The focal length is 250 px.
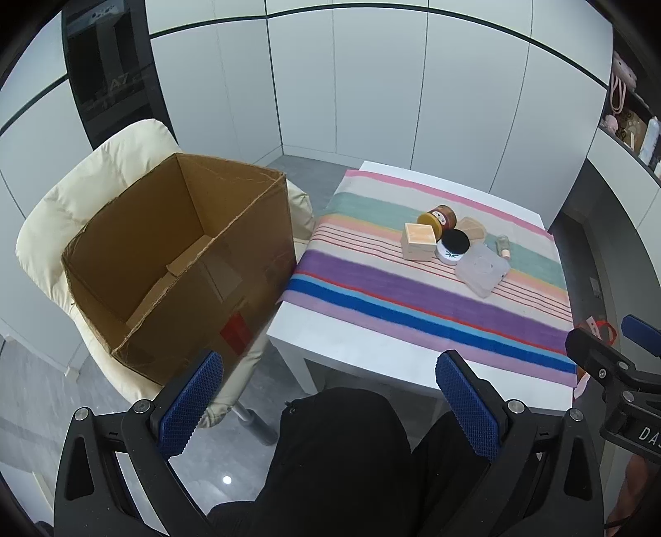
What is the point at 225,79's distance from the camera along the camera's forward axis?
915 mm

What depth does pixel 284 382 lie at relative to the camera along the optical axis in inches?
29.69

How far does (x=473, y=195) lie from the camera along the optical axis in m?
0.563

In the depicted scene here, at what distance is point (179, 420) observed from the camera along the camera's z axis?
64mm

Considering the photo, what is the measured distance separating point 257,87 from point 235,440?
169.9 centimetres

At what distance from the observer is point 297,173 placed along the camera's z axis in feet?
4.817

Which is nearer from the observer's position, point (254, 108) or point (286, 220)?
point (286, 220)

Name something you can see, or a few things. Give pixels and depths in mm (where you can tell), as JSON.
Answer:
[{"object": "open cardboard box", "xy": [178, 264], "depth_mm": 479}, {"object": "cream padded chair", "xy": [89, 182]}]

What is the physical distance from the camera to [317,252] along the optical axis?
1.469ft

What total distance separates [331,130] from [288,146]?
0.378m

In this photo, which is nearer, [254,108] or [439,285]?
[439,285]

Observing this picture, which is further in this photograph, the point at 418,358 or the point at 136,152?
the point at 136,152

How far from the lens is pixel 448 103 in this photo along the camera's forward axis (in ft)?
2.940

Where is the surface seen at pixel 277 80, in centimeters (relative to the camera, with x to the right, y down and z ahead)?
(-31.9, -122.5, 118.5)

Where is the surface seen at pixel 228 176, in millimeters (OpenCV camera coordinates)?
(-163, -167, 365)

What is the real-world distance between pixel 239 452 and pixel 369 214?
0.762 metres

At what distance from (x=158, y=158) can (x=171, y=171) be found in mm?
180

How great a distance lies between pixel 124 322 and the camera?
0.394 metres
